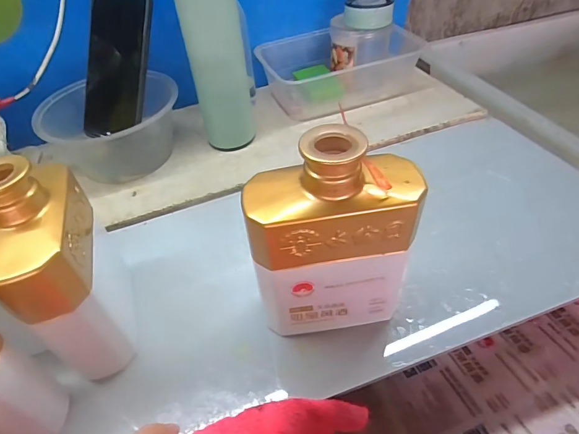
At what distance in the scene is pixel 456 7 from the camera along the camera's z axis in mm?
676

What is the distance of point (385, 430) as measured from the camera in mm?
371

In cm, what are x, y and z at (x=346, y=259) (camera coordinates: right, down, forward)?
(3.7, 2.9, 25.8)

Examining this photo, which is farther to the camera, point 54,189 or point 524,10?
point 524,10

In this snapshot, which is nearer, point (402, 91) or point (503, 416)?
point (503, 416)

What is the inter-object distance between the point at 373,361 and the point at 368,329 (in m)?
0.03

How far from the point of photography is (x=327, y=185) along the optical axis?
0.23 metres

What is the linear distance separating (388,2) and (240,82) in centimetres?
23.0

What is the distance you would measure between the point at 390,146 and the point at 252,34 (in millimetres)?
269

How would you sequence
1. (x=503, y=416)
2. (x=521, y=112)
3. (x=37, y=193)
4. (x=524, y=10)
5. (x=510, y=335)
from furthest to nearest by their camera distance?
(x=524, y=10)
(x=521, y=112)
(x=510, y=335)
(x=503, y=416)
(x=37, y=193)

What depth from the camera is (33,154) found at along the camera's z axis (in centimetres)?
49.9

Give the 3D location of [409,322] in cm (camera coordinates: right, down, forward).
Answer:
(9.8, 8.6, 32.1)

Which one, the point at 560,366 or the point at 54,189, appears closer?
the point at 54,189

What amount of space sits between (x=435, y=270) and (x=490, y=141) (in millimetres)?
212

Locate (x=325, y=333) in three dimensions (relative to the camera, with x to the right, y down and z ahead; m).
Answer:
(0.029, 0.097, 0.320)

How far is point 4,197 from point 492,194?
45.4 cm

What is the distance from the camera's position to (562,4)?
2.549 feet

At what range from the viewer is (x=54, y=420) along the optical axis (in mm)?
266

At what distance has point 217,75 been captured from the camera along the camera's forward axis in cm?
43.8

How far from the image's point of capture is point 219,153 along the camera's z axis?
0.48 m

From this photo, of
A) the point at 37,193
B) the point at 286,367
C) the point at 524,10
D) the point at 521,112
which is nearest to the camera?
the point at 37,193

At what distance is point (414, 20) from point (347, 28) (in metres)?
0.20

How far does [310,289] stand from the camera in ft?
0.89
